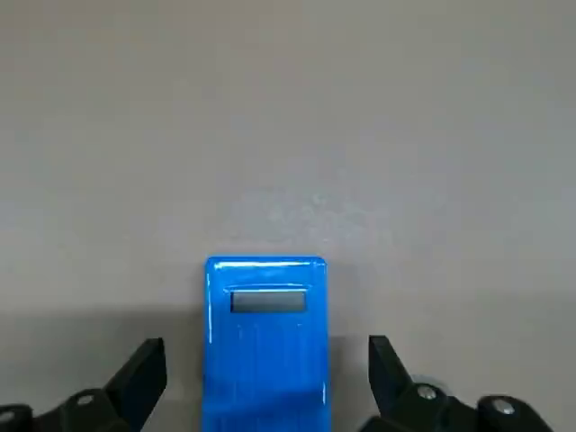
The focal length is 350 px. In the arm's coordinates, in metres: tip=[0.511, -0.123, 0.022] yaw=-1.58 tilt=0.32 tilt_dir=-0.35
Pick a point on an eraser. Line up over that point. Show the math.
Eraser: pixel (265, 337)
Spot straight below the gripper: (270, 339)
Error right in the picture: about -0.002 m
Error up in the picture: about 0.002 m
Picture right, in the arm's axes = (cos(yaw), sin(yaw)) = (cos(-1.58), sin(-1.58)) = (-0.009, -1.000)
Picture up, in the arm's axes = (-sin(yaw), cos(yaw)) = (1.000, -0.009)
Move = error right * picture right + error up * picture up = -0.002 * (-0.009, -1.000) + 0.002 * (1.000, -0.009) = (0.002, 0.002) m
Goal = tip + move = (0.511, -0.123) + (0.002, 0.002) = (0.513, -0.121) m
Length of the move = sqrt(0.002^2 + 0.002^2) = 0.003 m
Lined up before moving (within 0.02 m)? 0.003 < 0.02, so yes
